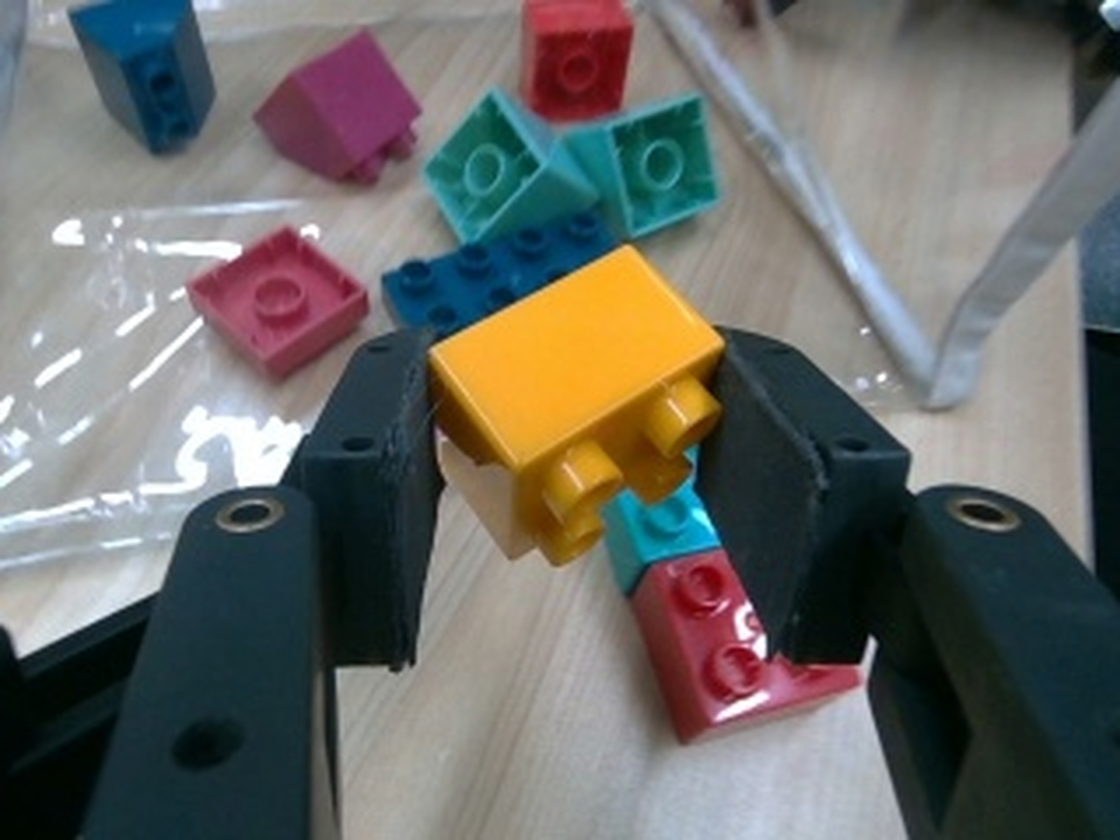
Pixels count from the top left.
1. Suppose the sloped plastic brick near <642, 148> stays put and the blue brick near <449, 288> is blown away from it. Would the blue brick near <449, 288> drift to the right in the photo?
no
2. To tow the sloped plastic brick near <642, 148> over to the blue brick near <449, 288>, which way should the robot drag it, right or left?
left
3. Suppose a robot must pull the magenta block near <337, 113>, not push it, so it lines up with the image centre. Which side of the magenta block near <337, 113> should the gripper hold, right or left?
right
